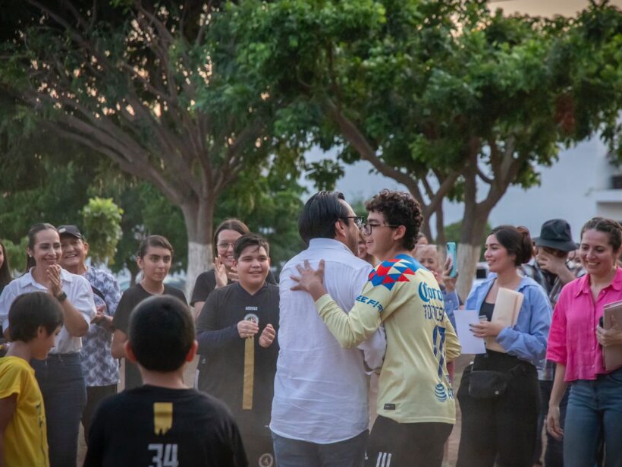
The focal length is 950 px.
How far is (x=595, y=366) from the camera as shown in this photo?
203 inches

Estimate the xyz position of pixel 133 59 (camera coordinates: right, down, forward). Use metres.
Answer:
(-3.62, -3.54, 19.54)

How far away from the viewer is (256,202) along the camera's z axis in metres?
25.9

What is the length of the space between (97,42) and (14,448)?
14.8 meters

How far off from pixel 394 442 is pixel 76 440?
2299 mm

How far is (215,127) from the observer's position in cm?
1948

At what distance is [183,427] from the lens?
3.23 m

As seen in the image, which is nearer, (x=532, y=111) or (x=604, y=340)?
(x=604, y=340)

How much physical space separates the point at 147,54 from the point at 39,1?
2289 millimetres

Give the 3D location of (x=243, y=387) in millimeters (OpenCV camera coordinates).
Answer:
(-407, 924, 5737)

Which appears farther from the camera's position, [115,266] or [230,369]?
[115,266]

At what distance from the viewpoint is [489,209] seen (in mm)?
19090

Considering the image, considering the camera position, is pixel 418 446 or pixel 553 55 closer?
pixel 418 446

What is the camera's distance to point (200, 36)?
705 inches

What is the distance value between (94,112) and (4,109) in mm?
1754

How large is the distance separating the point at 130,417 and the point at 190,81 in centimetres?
1540

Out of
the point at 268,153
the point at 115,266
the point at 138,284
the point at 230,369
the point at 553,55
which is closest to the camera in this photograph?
the point at 230,369

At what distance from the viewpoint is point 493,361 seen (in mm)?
5657

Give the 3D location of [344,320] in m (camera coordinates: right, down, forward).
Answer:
(0.15, 0.39, 4.25)

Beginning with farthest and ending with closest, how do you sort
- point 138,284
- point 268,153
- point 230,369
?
point 268,153 → point 138,284 → point 230,369

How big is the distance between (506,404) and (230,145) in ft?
48.8

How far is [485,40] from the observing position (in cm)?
1709

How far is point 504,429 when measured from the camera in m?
5.46
